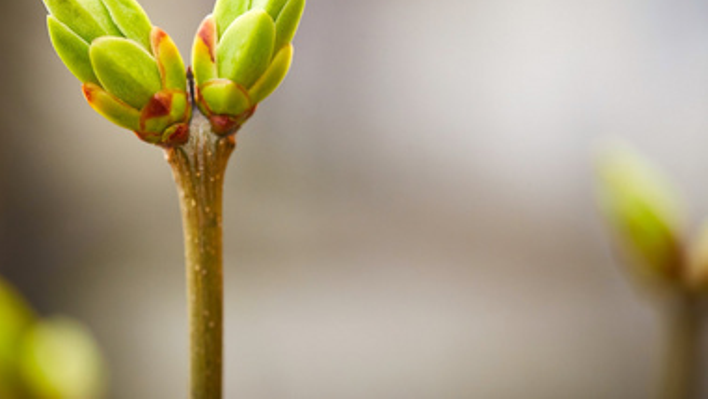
In the real scene, the pair of green buds at 155,62 and the spot at 192,138 are separated by 0.8 cm, point to point.
The depth at the pair of green buds at 155,62 is 9.7 cm.
The depth of the spot at 241,94 is 9.7 cm.
As far as I can tell, the spot at 220,96 is 9.7 cm from the camera.
The distance between the lens and the spot at 192,138 is 9.9 cm.
